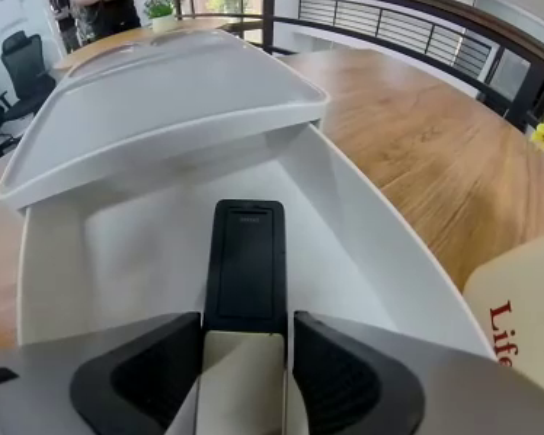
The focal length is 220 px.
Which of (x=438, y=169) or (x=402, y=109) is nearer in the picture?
(x=438, y=169)

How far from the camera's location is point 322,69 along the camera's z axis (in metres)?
0.387

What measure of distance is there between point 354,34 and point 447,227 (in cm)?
100.1

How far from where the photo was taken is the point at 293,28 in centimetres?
477.2

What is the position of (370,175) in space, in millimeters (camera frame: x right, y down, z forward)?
(97, -40, 208)

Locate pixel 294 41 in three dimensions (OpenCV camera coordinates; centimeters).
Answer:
(76.1, -489.1, 514.2)

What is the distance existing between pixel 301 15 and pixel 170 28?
20.831ft

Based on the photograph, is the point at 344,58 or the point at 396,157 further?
the point at 344,58

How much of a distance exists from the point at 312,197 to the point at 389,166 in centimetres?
9.8

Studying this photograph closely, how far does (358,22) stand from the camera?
4.236m

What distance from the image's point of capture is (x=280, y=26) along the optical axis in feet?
15.229

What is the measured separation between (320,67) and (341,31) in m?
0.674

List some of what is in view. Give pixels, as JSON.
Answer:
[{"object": "slim remote control", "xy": [245, 261]}, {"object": "container", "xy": [394, 246]}]

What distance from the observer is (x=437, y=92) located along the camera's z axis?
0.382 meters

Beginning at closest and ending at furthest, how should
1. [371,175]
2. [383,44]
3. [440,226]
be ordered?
[440,226]
[371,175]
[383,44]

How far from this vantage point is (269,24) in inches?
40.59

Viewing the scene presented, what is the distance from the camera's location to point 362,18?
4086 mm

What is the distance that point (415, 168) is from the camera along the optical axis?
219 mm
